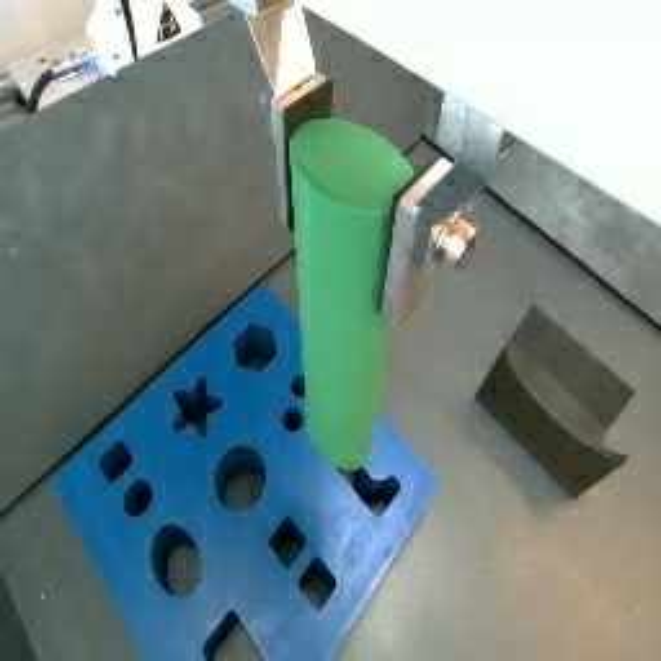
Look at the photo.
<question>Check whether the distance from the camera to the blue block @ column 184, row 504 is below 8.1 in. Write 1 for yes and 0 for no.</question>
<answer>0</answer>
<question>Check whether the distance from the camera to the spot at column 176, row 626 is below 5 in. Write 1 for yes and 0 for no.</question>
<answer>0</answer>
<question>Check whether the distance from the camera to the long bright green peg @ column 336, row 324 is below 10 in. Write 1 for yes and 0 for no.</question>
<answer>1</answer>
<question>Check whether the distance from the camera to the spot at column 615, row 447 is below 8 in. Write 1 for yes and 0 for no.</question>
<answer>0</answer>
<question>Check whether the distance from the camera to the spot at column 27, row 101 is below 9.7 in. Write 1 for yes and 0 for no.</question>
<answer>0</answer>
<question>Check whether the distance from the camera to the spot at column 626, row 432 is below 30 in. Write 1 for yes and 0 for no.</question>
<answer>1</answer>
